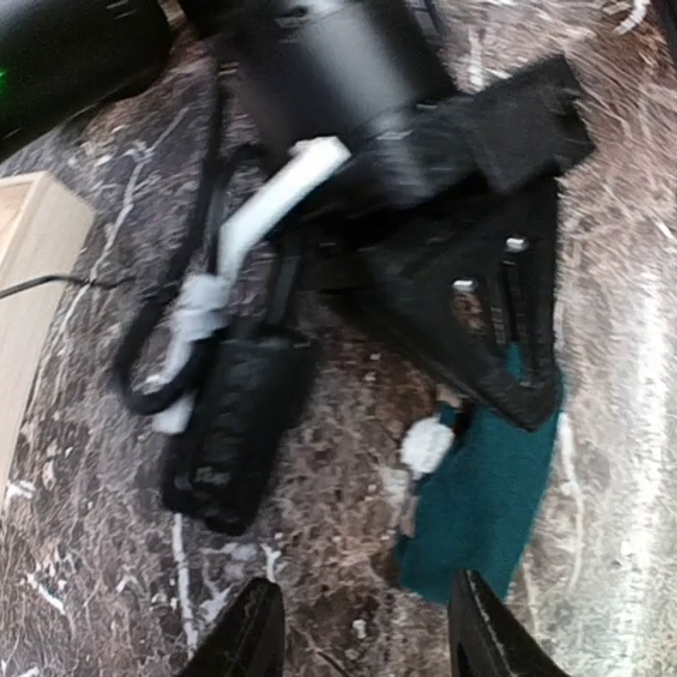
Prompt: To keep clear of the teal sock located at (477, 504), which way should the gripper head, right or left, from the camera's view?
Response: left

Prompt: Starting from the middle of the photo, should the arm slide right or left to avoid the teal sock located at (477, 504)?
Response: left

